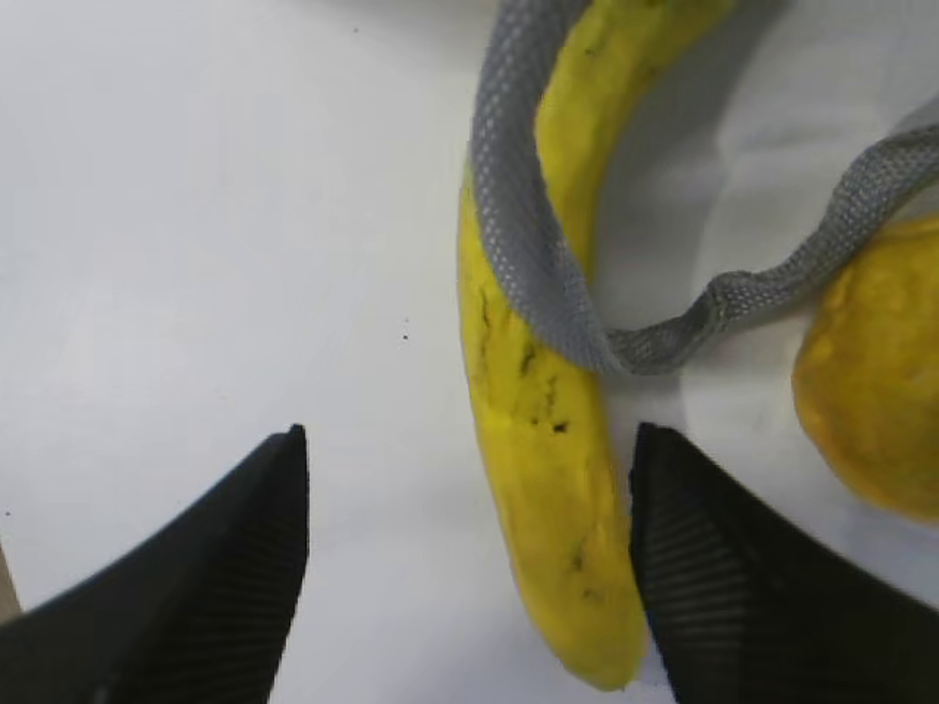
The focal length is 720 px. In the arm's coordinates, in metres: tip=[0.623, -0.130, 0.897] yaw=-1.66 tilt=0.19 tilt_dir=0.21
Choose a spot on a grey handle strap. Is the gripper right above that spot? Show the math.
Grey handle strap: at (536, 267)
Spot straight below the gripper: (472, 391)
Offset right in the picture: about 0.012 m
Offset up in the picture: about 0.032 m
Picture right, in the arm's axes = (cos(yaw), sin(yaw)) = (cos(-1.66), sin(-1.66)) = (-0.089, -0.996)
Picture up, in the arm's axes = (-sin(yaw), cos(yaw)) = (0.996, -0.089)
Move = offset right * picture right + offset up * picture up = 0.012 * (-0.089, -0.996) + 0.032 * (0.996, -0.089) = (0.031, -0.015) m
Goal = tip + move = (0.623, -0.130) + (0.031, -0.015) = (0.654, -0.145) m
Length of the move = sqrt(0.031^2 + (-0.015)^2) = 0.034 m
Lined up (within 0.02 m)? 0.034 >= 0.02, so no
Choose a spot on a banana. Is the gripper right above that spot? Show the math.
Banana: at (555, 480)
Spot straight below the gripper: (472, 391)
Offset right in the picture: about 0.019 m
Offset up in the picture: about -0.019 m
Picture right, in the arm's axes = (cos(yaw), sin(yaw)) = (cos(-1.66), sin(-1.66)) = (-0.089, -0.996)
Picture up, in the arm's axes = (-sin(yaw), cos(yaw)) = (0.996, -0.089)
Move = offset right * picture right + offset up * picture up = 0.019 * (-0.089, -0.996) + (-0.019) * (0.996, -0.089) = (-0.021, -0.017) m
Goal = tip + move = (0.623, -0.130) + (-0.021, -0.017) = (0.602, -0.147) m
Length of the move = sqrt((-0.021)^2 + (-0.017)^2) = 0.027 m
Lined up (within 0.02 m)? 0.027 >= 0.02, so no
